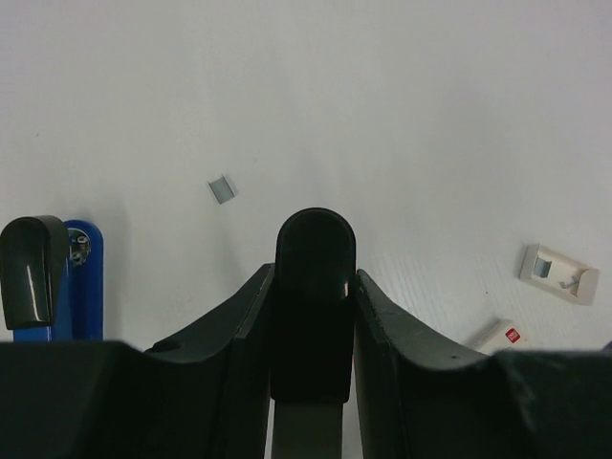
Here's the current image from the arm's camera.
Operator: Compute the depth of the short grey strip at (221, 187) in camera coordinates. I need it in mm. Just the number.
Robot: 286
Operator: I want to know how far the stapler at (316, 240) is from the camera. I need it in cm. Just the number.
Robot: 12.5
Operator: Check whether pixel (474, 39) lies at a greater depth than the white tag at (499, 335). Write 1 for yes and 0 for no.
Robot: 1
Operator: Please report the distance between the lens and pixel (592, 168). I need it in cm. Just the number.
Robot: 32.1
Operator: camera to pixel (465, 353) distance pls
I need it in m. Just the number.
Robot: 0.070
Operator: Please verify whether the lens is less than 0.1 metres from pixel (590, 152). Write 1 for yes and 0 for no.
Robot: 0
